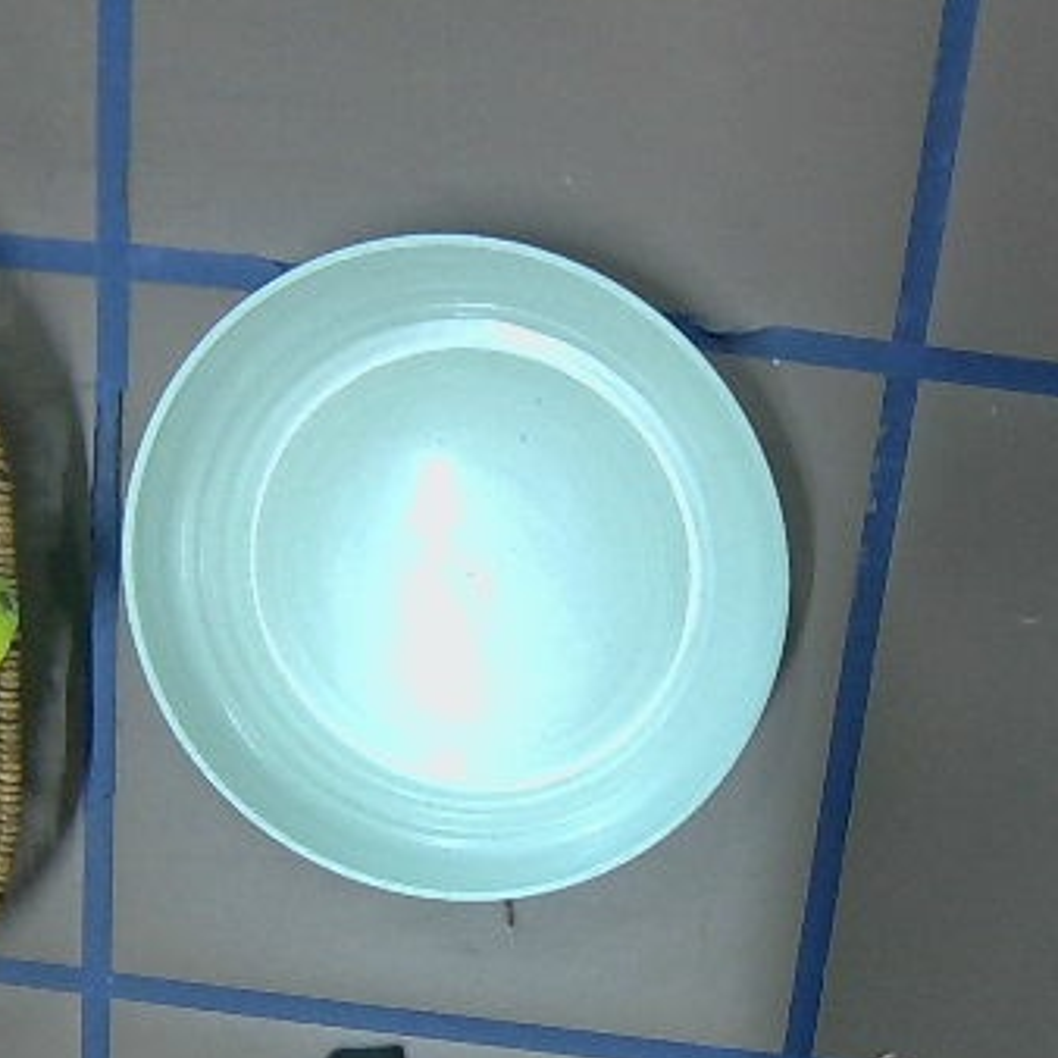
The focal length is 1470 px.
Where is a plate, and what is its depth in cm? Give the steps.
Pixel: (458, 568)
Edges: (123, 569), (787, 569)
Apparent span = 787 - 123 = 664 px
Real span ~ 19.5 cm
Distance from the camera = focal length * real span / apparent span = 1470 * 19.5 / 664 = 43.2 cm
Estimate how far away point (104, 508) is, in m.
0.451
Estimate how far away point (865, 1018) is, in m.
0.490
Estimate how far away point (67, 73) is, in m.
0.420
